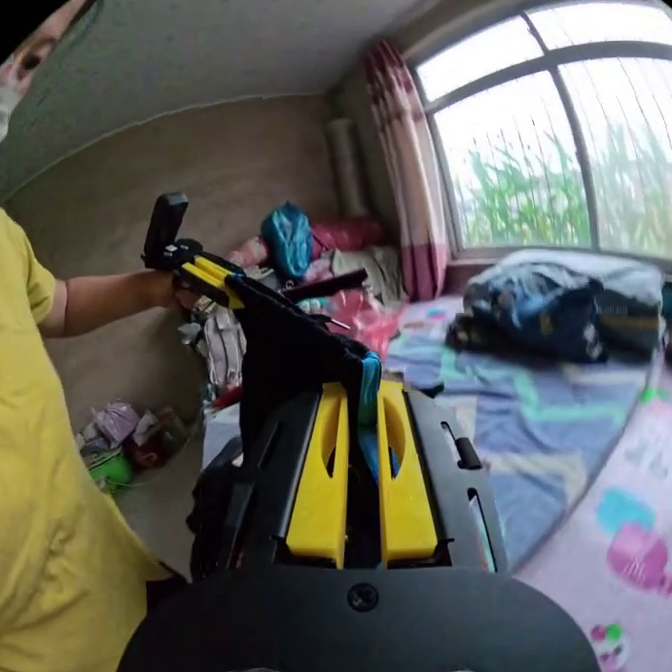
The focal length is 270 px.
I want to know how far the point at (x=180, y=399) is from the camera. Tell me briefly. Maybe 237 cm.
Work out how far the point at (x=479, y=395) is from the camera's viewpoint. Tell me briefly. Maybe 72 cm.
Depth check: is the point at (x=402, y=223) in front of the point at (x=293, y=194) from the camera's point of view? Yes
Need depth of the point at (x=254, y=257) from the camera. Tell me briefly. It's roughly 210 cm from the lens.
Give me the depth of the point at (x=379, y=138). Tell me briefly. It's roughly 217 cm from the lens.
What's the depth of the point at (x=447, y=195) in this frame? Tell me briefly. That's 223 cm.
